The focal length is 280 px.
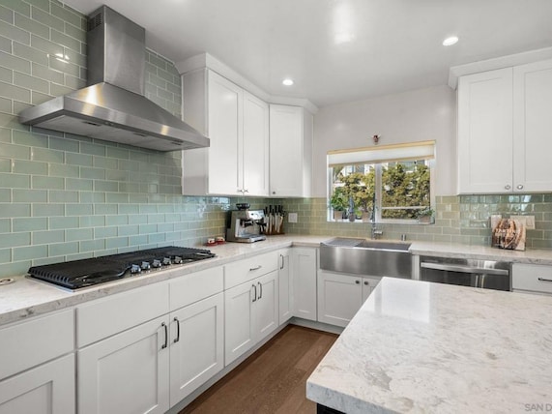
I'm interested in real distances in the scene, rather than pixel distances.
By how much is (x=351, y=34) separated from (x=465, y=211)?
196 centimetres

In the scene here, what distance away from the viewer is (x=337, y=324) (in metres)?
2.74

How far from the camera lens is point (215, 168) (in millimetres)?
2432

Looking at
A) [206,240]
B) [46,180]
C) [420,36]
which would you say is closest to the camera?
[46,180]

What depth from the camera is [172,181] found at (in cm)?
241

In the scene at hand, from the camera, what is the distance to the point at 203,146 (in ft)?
6.82

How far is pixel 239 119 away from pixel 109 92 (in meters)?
1.21

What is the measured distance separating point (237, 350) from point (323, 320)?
1.00m

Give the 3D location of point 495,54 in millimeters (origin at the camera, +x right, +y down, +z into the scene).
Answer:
(1752, -1214, 2182)

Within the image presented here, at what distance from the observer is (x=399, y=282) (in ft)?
4.23

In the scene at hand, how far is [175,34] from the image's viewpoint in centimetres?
204

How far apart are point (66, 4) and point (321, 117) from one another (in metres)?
2.53

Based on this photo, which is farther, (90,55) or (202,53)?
(202,53)

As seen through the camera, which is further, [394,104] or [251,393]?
[394,104]

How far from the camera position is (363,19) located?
1829mm

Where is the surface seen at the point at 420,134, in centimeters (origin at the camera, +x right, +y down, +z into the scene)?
(152, -76, 292)

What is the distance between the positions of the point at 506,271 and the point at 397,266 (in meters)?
0.75

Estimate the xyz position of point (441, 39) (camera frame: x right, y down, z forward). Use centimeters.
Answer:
(121, -122, 202)

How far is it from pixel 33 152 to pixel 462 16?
2710 mm

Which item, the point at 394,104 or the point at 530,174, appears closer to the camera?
the point at 530,174

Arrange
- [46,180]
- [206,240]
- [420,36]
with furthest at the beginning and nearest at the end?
[206,240], [420,36], [46,180]

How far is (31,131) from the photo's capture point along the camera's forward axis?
162 cm

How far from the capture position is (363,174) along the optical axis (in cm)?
332
